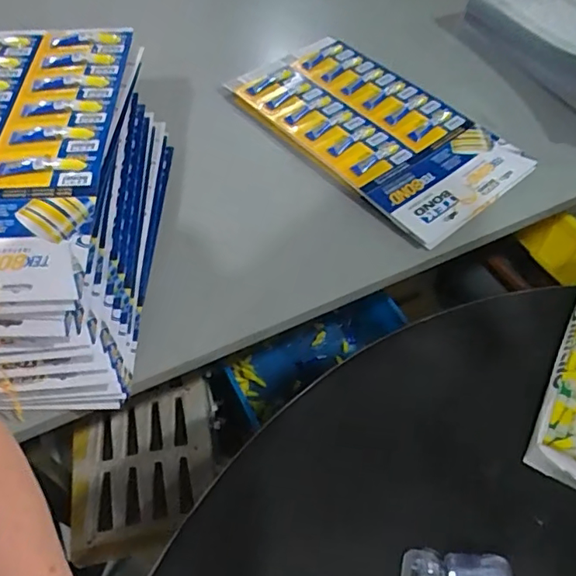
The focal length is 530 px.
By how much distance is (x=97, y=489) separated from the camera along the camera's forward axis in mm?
847

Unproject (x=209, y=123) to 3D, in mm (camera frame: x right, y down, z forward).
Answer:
(-126, -265, 855)

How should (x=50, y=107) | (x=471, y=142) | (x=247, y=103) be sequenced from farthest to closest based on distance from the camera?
(x=247, y=103), (x=471, y=142), (x=50, y=107)

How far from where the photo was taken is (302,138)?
0.77 m

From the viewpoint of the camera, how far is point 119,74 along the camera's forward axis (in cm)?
64.8

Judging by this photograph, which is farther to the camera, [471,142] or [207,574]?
[471,142]

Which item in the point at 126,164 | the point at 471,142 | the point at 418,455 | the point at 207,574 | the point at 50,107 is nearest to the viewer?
the point at 207,574

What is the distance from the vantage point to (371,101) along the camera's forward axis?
0.79 meters

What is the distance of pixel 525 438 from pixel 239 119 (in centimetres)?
60.0

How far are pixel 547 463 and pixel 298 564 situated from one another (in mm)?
240

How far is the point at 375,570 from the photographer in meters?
0.46

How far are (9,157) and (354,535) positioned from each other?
0.50 meters

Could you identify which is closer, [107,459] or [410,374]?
[410,374]

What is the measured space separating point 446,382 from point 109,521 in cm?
57.4

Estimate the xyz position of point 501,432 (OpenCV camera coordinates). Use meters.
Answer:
(0.207, 0.140, 0.515)

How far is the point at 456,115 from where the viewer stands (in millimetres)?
759

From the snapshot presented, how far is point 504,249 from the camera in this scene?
111.5 centimetres

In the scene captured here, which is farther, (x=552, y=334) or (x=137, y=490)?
(x=137, y=490)

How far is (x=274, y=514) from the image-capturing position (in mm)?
485

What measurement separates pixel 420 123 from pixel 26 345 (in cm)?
58.2

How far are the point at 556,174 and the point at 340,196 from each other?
11.55 inches

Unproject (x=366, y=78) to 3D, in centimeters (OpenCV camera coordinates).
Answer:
(12.0, -32.1, 81.2)

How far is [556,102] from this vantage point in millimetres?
782
